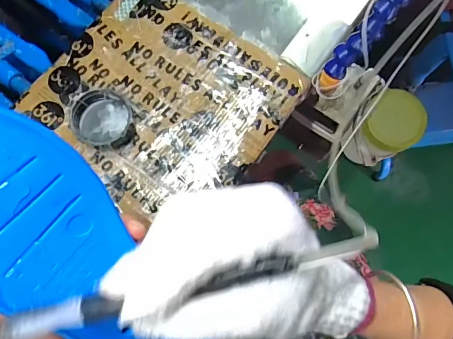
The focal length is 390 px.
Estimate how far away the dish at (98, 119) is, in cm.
40.6
